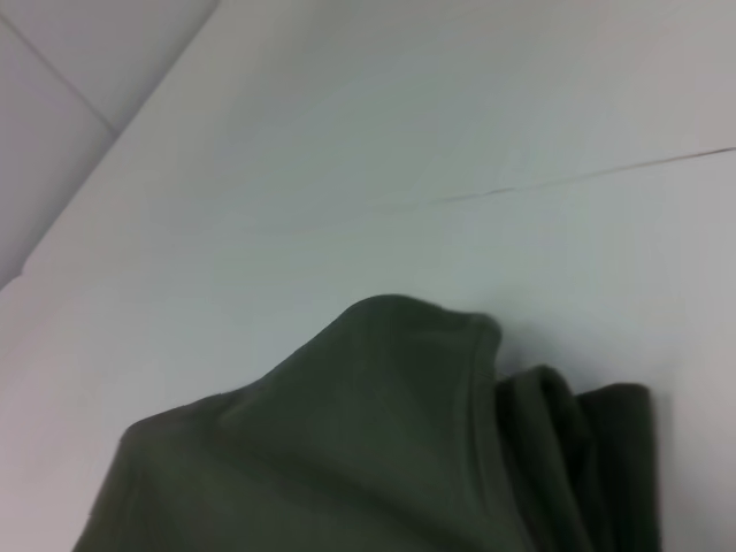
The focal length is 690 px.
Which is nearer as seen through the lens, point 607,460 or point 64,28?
point 607,460

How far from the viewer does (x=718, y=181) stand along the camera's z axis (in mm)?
312

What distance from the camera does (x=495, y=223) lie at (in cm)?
37.5

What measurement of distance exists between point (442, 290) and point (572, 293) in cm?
7.2

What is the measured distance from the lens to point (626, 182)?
34.2 cm

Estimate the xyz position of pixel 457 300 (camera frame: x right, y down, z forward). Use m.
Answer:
(0.042, 0.011, 0.351)

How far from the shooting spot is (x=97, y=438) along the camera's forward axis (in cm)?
45.2

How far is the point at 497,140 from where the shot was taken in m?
0.425

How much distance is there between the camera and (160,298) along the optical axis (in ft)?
1.755

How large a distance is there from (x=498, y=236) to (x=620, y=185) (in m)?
0.064

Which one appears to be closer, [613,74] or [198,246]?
[613,74]

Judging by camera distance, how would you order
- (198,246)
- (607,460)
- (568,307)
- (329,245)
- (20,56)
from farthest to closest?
(20,56)
(198,246)
(329,245)
(568,307)
(607,460)

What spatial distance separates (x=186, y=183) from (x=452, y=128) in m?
0.303

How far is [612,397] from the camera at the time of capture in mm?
264

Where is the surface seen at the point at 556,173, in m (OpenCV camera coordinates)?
(0.097, -0.057, 0.375)

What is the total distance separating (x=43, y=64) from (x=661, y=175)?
763 millimetres

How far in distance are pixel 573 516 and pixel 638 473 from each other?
30 millimetres

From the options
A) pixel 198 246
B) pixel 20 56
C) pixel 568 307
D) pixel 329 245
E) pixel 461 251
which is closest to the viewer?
pixel 568 307

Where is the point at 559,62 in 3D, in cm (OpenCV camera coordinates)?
(11.7, -13.7, 44.4)

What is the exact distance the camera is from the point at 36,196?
0.829 m

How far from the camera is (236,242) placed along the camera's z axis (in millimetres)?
528

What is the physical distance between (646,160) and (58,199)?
72.3 centimetres

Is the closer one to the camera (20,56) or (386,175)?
(386,175)
